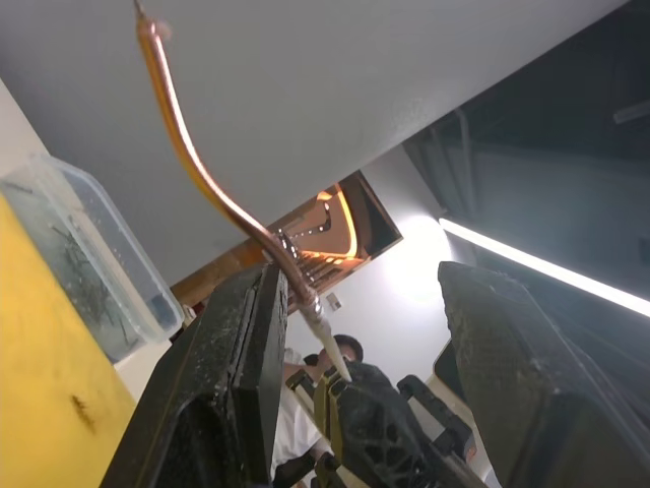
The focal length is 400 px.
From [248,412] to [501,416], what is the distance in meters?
0.044

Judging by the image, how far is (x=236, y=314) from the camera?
2.74 inches

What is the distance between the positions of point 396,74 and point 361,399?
0.907 m

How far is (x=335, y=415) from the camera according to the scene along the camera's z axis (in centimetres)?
12.3

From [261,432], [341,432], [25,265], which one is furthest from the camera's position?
[25,265]

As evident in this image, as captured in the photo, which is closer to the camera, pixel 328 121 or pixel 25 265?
pixel 25 265

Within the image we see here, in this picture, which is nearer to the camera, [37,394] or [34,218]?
[37,394]

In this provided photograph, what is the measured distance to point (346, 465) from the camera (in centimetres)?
14.0

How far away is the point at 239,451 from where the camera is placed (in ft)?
0.205

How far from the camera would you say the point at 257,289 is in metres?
0.076

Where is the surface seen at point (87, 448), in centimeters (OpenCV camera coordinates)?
(-15.0, 12.8, 25.1)

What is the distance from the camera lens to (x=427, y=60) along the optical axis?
0.913m

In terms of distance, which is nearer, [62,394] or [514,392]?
[514,392]

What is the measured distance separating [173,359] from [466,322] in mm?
57

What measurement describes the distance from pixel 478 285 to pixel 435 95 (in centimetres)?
102.4

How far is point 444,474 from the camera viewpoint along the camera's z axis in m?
0.143

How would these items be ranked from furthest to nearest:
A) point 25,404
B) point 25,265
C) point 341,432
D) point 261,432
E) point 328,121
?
1. point 328,121
2. point 25,265
3. point 25,404
4. point 341,432
5. point 261,432

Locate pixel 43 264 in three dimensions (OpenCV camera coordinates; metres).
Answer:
(-0.238, 0.017, 0.333)

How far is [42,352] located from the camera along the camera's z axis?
0.266 meters

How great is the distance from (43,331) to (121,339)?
0.256ft

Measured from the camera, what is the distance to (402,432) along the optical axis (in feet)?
0.430

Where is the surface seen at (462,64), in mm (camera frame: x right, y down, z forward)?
(329, -437, 971)

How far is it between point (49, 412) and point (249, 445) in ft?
0.797
